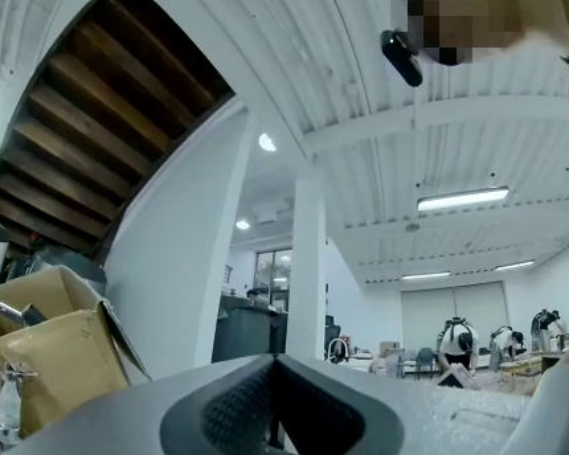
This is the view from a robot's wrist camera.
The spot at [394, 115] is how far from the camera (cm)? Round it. 158 centimetres
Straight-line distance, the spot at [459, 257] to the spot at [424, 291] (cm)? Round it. 146 centimetres
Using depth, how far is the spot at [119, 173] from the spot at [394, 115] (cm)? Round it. 250 centimetres
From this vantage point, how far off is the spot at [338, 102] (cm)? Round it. 164 centimetres
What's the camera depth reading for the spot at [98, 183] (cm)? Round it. 135 centimetres
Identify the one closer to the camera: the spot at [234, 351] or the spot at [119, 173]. the spot at [234, 351]
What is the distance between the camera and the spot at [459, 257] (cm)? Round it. 384 centimetres
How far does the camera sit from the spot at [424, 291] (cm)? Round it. 477 centimetres
